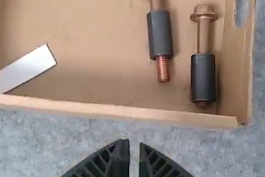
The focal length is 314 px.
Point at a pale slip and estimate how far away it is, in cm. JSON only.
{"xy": [22, 68], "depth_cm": 24.1}
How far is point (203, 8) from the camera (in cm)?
23.5
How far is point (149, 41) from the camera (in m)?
0.232
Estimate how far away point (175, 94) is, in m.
0.238
